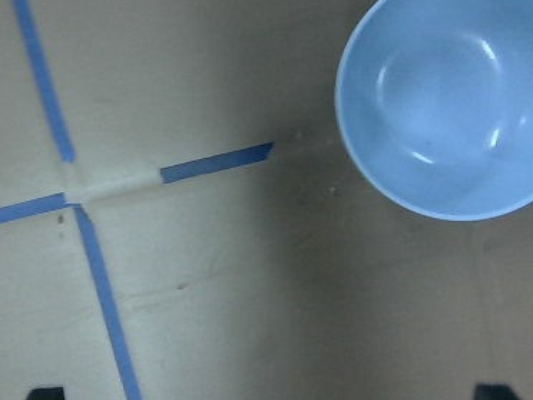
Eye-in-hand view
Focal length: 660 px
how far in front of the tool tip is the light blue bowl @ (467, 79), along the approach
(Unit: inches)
9.7 in.
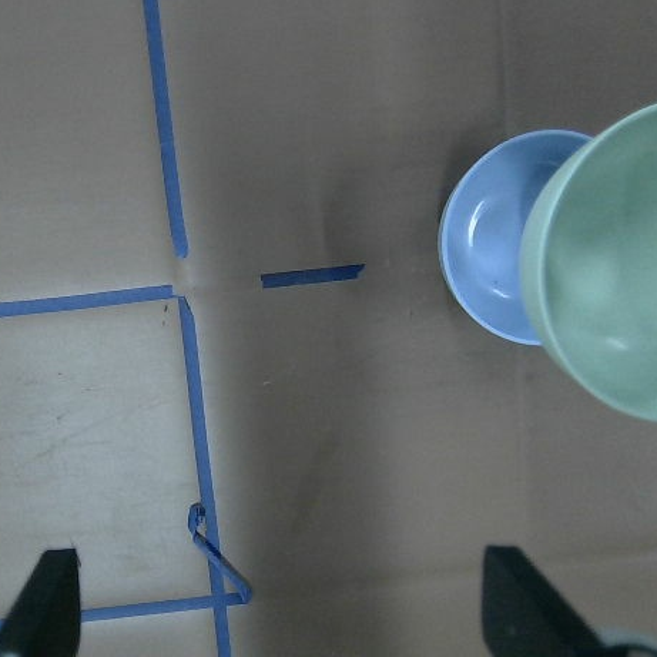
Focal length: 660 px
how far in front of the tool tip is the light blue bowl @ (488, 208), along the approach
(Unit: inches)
12.1 in.
